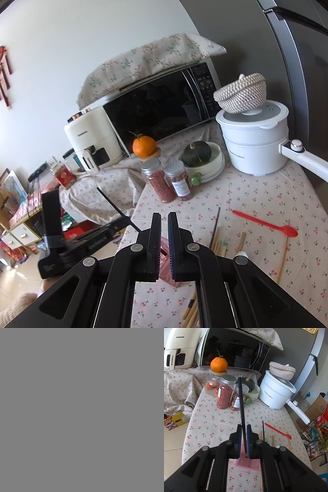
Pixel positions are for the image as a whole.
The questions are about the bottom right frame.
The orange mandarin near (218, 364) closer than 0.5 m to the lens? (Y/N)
Y
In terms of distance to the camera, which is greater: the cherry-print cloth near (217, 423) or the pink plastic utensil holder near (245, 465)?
The cherry-print cloth is further.
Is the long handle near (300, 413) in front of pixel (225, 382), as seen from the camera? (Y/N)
N
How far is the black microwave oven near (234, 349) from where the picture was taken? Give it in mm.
Roughly 345 mm.
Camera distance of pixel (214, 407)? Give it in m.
It's about 0.329 m away.
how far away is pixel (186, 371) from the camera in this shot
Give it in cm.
31.0 cm, roughly.
